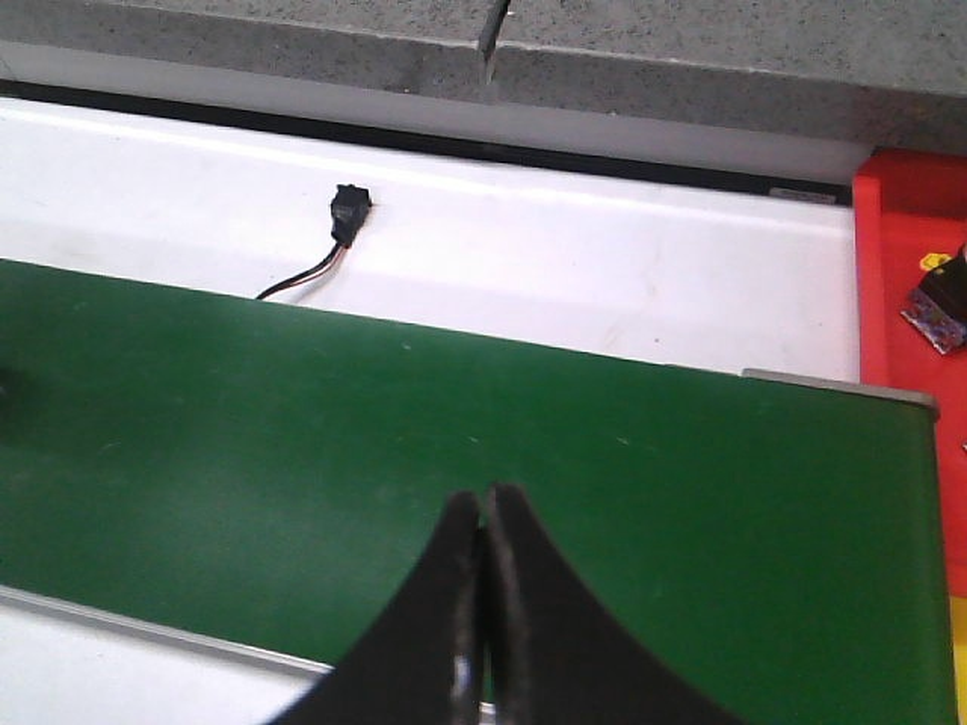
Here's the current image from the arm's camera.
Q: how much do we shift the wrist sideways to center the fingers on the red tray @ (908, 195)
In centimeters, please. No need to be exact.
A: 24 centimeters to the right, roughly.
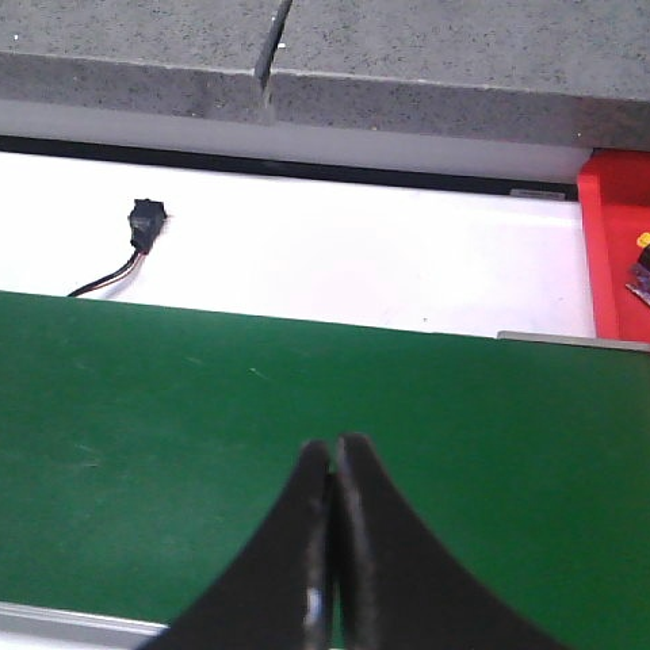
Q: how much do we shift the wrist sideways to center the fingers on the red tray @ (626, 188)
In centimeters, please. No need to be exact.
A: 20 centimeters to the right, roughly.
